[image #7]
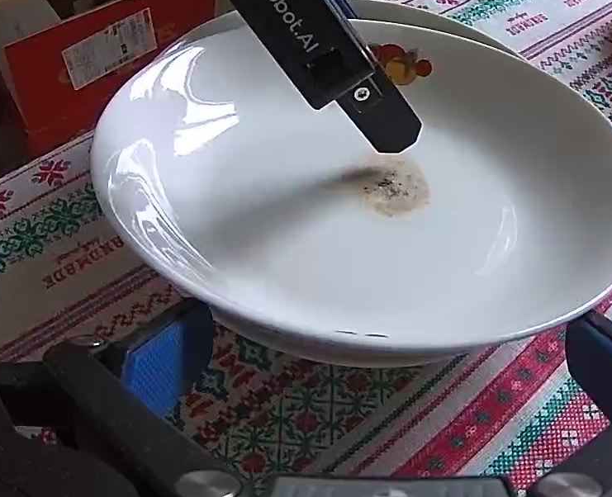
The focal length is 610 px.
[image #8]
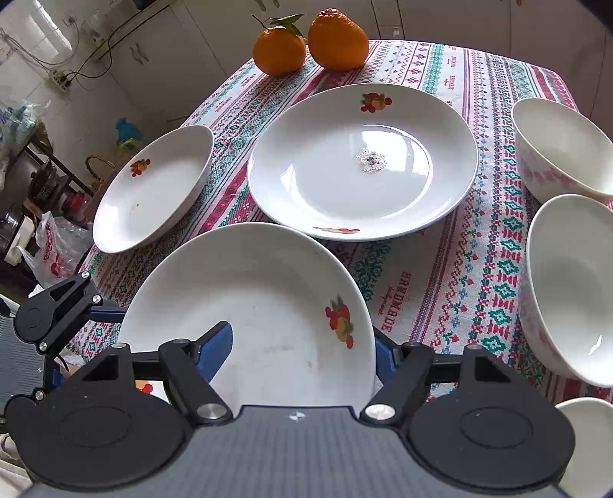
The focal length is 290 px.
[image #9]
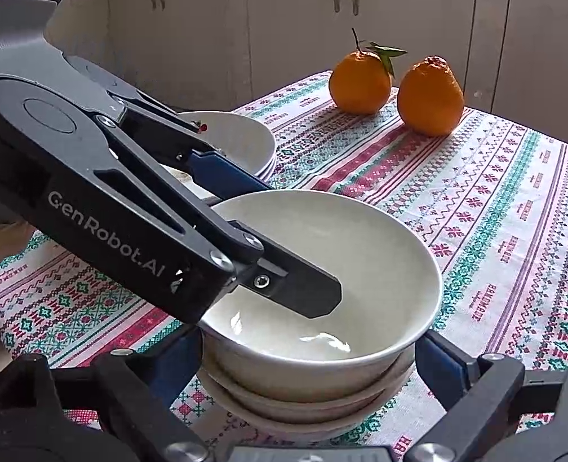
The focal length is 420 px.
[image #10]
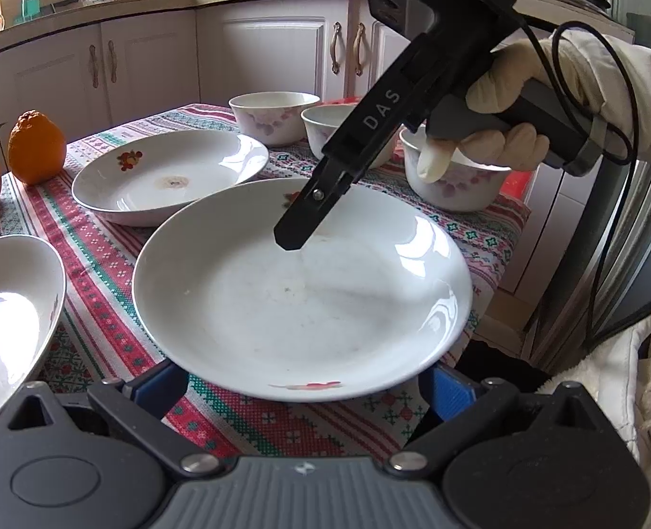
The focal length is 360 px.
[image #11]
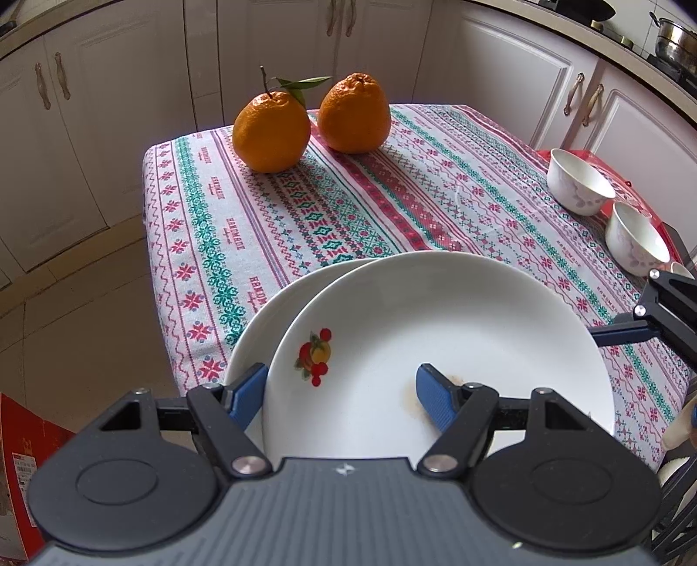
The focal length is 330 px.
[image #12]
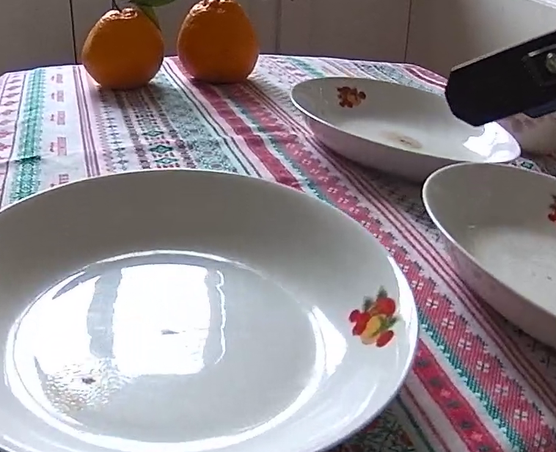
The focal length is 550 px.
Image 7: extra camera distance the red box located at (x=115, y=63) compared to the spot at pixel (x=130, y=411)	69 cm
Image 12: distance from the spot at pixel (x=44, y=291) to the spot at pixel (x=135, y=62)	33 cm
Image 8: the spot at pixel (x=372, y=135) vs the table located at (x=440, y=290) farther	The spot at pixel (x=372, y=135)
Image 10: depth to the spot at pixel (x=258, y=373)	15 cm
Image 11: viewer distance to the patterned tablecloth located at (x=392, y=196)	30 cm
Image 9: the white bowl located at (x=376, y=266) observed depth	18 cm
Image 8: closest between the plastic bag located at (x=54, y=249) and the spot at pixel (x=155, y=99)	The plastic bag located at (x=54, y=249)
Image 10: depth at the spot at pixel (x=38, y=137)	30 cm
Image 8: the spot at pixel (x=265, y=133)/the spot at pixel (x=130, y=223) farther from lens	The spot at pixel (x=130, y=223)
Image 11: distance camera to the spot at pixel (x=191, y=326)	20 cm
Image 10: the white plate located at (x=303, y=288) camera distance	20 cm
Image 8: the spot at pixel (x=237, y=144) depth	30 cm
